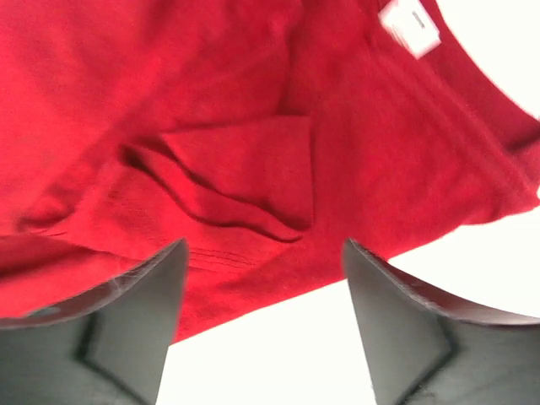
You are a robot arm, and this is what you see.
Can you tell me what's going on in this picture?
A gripper with two grey fingers is held above a crumpled red piece of fabric lying on a white surface.
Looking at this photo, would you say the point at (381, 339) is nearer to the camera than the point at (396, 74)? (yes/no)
yes
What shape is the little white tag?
It looks roughly rectangular.
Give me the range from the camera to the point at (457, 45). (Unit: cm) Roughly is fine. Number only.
17
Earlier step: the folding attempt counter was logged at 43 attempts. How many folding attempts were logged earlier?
43 attempts
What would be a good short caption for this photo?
Gripper above rumpled red cloth
